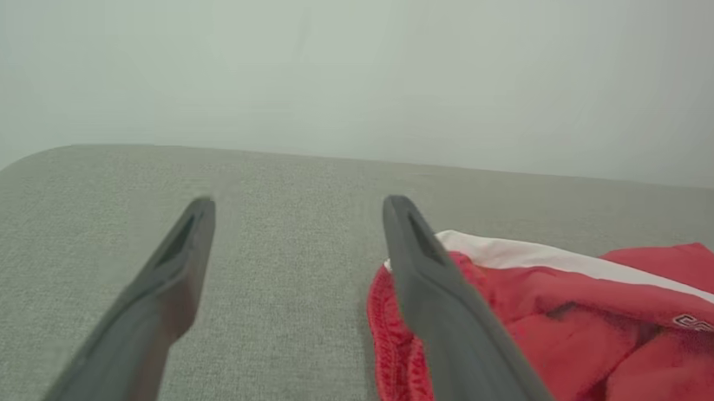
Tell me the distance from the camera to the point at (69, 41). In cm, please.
53.3

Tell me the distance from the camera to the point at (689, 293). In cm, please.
28.0

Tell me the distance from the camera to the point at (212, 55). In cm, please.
57.6

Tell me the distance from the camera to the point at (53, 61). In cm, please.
54.0

